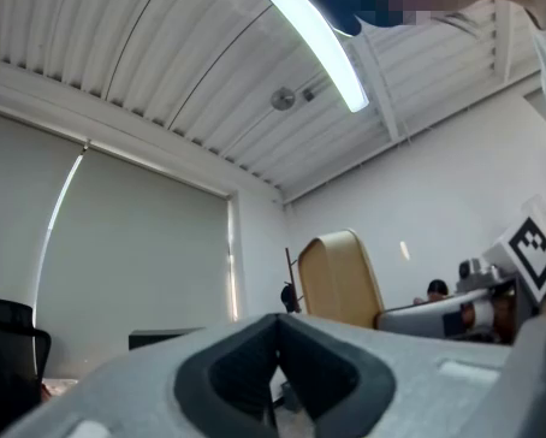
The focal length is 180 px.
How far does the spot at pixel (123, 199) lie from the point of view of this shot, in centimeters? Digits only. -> 145.6
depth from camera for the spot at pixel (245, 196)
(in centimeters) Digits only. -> 255.4
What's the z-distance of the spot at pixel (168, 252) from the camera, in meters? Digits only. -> 1.629
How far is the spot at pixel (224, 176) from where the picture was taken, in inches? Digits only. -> 91.4
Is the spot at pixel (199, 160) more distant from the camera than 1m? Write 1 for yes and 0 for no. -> 1
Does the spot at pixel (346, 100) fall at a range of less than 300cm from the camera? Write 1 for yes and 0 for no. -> 1
